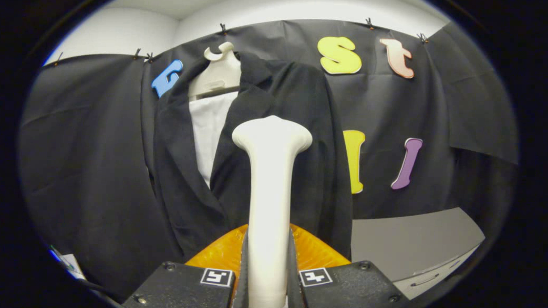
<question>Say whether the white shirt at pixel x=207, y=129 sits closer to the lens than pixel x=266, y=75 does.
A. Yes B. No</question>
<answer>B.</answer>
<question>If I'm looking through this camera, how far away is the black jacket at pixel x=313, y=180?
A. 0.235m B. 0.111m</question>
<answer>A.</answer>
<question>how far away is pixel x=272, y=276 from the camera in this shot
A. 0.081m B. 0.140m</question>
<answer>A.</answer>
